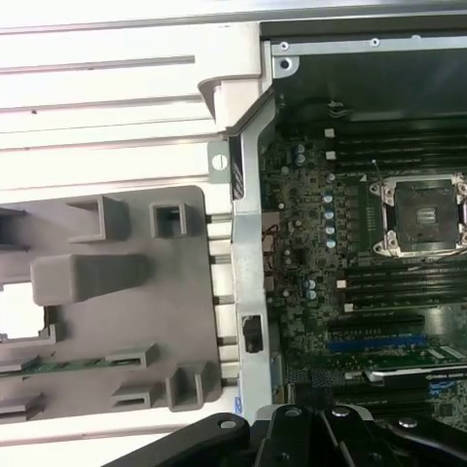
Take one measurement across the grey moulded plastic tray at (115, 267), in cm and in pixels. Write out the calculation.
Actual size ≈ 20.2 cm
Opposite edges: (87, 198), (105, 412)
Size in pixels = √((105 - 87)² + (412 - 198)²) = 215 px
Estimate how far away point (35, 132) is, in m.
0.373
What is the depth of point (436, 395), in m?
0.355
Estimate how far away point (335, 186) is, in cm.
35.9
